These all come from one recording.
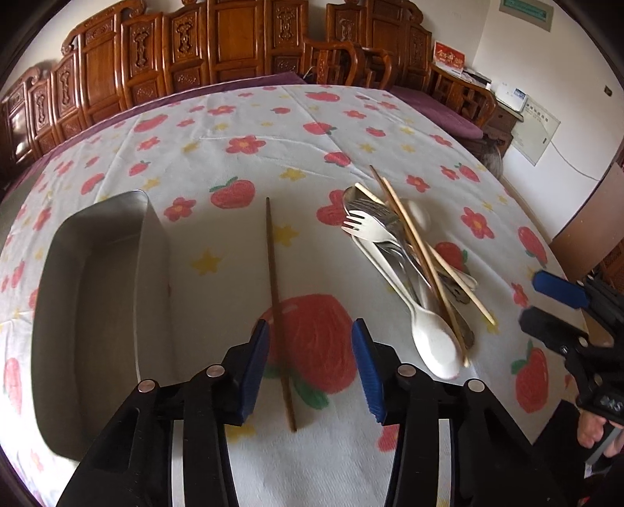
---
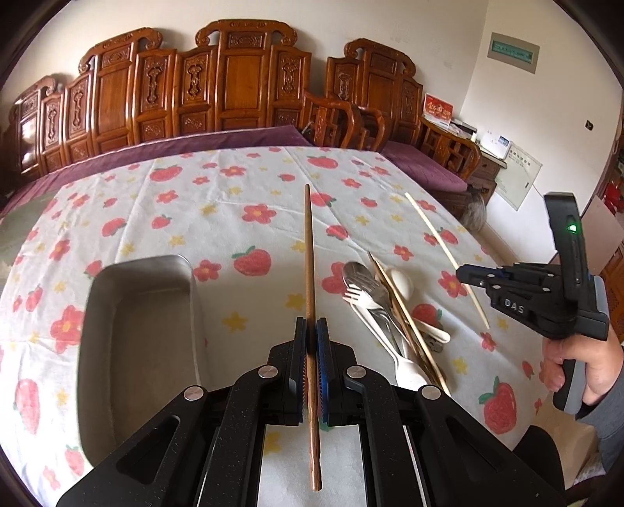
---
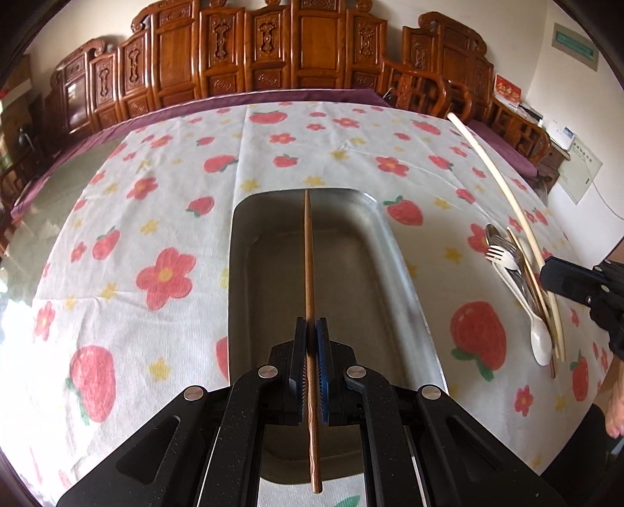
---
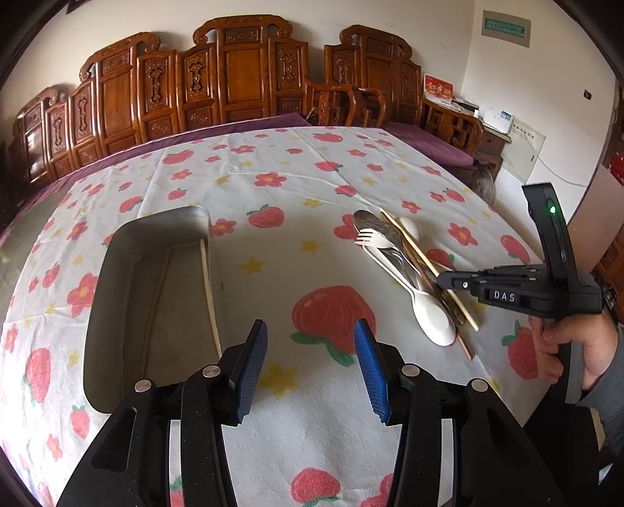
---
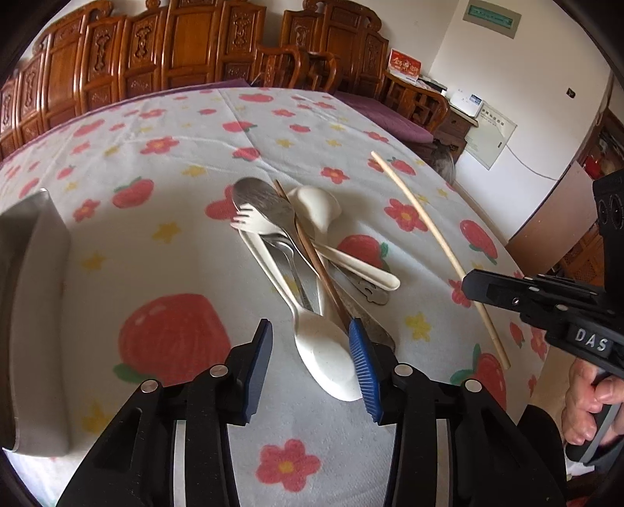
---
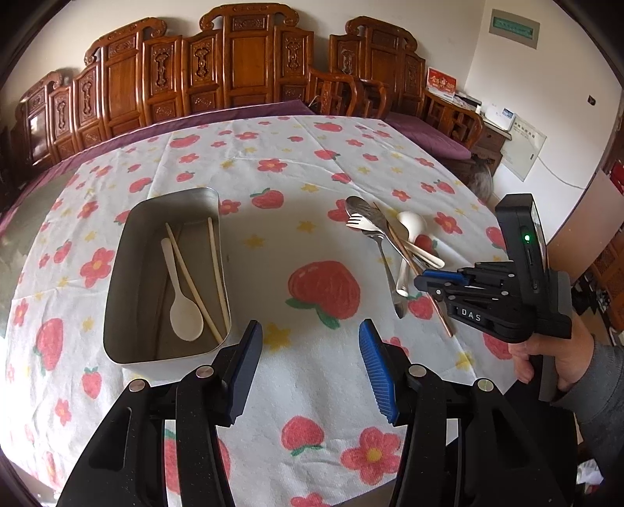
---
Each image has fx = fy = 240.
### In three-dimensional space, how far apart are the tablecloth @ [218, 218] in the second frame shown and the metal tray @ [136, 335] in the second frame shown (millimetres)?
Roughly 218 millimeters in a straight line.

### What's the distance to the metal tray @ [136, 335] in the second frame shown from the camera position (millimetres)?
199 millimeters or so.

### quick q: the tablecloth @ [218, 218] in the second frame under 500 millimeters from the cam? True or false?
true

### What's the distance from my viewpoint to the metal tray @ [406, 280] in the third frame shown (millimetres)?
Approximately 158 millimeters.

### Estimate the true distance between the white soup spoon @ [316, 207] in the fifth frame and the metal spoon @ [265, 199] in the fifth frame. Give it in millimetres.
That's roughly 42 millimeters.

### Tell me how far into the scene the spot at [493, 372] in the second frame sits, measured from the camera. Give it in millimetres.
That's 233 millimeters.

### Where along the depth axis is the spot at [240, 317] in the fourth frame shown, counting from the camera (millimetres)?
The spot at [240, 317] in the fourth frame shown sits about 214 millimeters away.

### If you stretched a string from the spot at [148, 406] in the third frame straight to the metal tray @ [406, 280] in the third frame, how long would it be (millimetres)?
About 225 millimeters apart.

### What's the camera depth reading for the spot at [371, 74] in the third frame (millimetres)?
The spot at [371, 74] in the third frame sits about 905 millimeters away.

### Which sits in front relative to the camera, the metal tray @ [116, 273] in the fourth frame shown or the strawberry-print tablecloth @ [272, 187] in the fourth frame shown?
That would be the metal tray.

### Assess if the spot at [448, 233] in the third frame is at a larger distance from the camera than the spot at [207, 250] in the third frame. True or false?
true

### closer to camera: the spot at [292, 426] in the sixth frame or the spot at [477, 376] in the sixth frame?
The spot at [292, 426] in the sixth frame.

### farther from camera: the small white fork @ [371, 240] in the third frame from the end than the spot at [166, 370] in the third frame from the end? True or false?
true

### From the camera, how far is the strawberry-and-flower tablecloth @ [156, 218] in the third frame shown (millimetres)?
Roughly 248 millimeters from the viewpoint.

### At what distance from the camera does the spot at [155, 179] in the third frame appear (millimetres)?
Depth: 294 millimeters.

